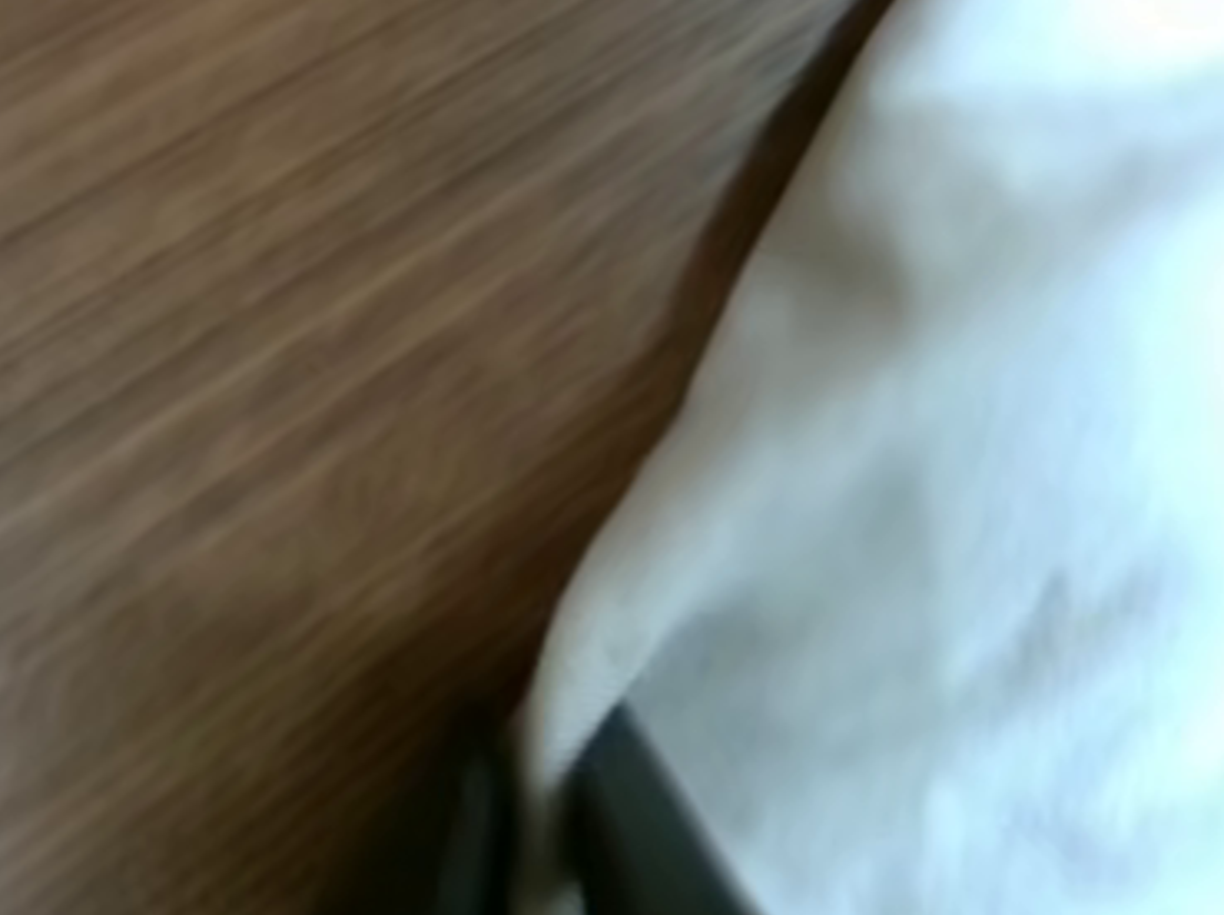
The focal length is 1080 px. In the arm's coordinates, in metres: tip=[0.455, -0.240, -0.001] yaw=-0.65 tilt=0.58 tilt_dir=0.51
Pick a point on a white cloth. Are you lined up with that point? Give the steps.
White cloth: at (1086, 598)
Spot straight below the gripper: (535, 745)
Error right in the image ≈ 0.060 m
Error up in the image ≈ 0.010 m
Image right, in the arm's axes = (cos(yaw), sin(yaw)) = (cos(-0.65), sin(-0.65)) = (0.796, -0.605)
Image up, in the arm's axes = (-sin(yaw), cos(yaw)) = (0.605, 0.796)
Move = error right × image right + error up × image up = 0.060 × (0.796, -0.605) + 0.010 × (0.605, 0.796) = (0.054, -0.028) m
Goal = tip + move = (0.455, -0.240) + (0.054, -0.028) = (0.509, -0.268) m
Length of the move = √(0.054² + (-0.028)²) = 0.061 m
Lined up (within 0.02 m)? 0.061 ≥ 0.02, so no
